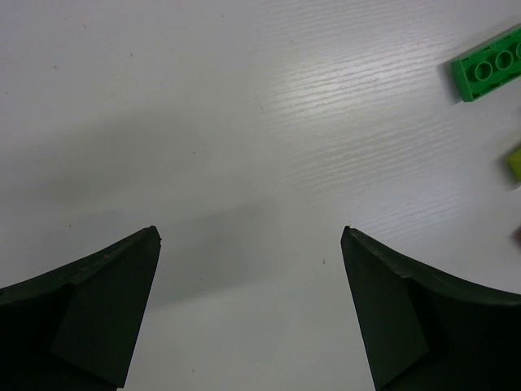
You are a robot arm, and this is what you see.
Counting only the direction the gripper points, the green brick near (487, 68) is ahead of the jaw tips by 0.133 m.
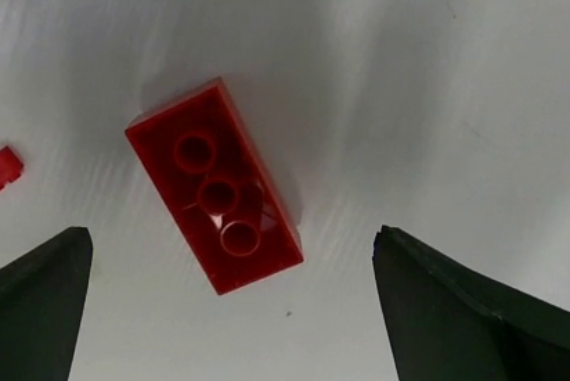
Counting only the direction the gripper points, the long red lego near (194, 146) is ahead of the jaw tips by 0.033 m.
